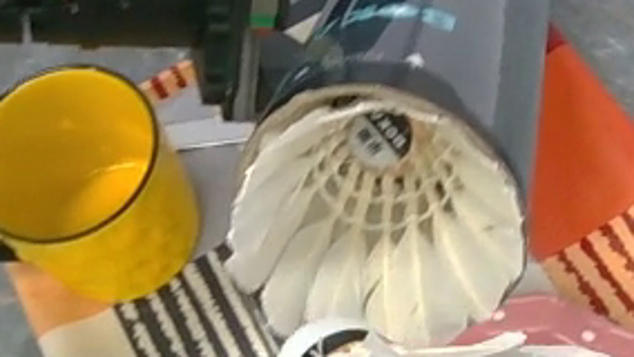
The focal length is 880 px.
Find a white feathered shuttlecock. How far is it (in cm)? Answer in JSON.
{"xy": [378, 213], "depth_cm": 21.7}
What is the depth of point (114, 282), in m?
0.416
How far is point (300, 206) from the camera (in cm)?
21.0
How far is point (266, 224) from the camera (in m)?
0.206
